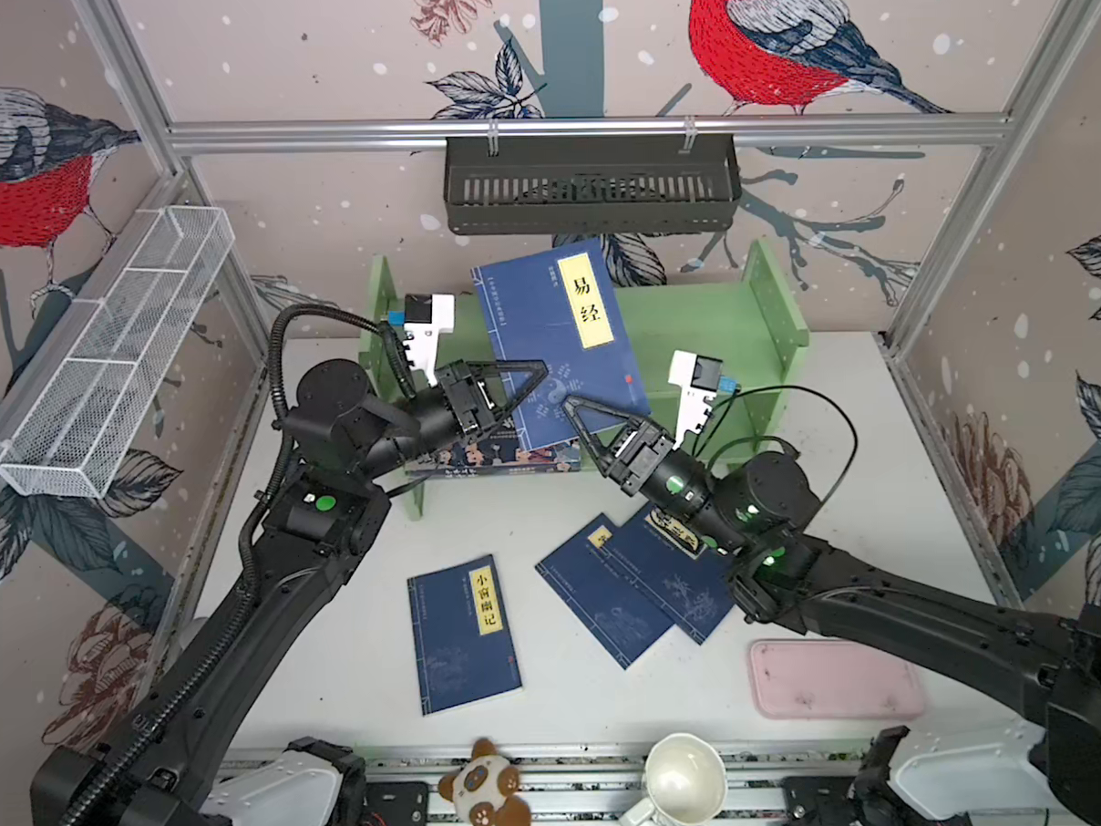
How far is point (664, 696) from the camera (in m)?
0.829
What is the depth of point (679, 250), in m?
1.134
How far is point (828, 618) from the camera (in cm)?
54.4
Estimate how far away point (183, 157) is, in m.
0.956
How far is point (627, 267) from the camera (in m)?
1.162
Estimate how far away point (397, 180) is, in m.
1.018
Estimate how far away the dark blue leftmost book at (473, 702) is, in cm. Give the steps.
Real span ≈ 12.6 cm
Edge pixels: (424, 717), (522, 686)
Span in pixels = √((522 - 424)² + (717 - 686)²) = 103 px
Focal length ≈ 660 px
Distance = focal length · real span / span in pixels = 660 · 12.6 / 103 = 80.7 cm
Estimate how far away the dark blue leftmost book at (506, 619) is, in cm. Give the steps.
Real span ≈ 17.9 cm
Edge pixels: (491, 552), (522, 686)
Span in pixels = √((522 - 491)² + (686 - 552)²) = 138 px
Distance = focal length · real span / span in pixels = 660 · 17.9 / 138 = 85.6 cm
